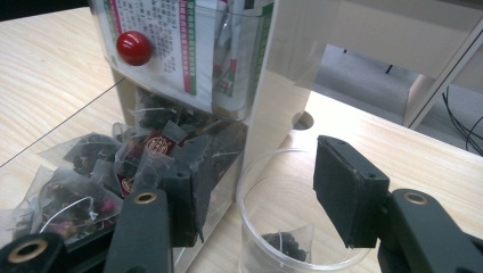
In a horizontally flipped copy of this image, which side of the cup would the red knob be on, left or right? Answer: right
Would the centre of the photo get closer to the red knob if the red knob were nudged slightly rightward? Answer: yes
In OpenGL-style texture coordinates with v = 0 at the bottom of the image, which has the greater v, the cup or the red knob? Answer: the red knob
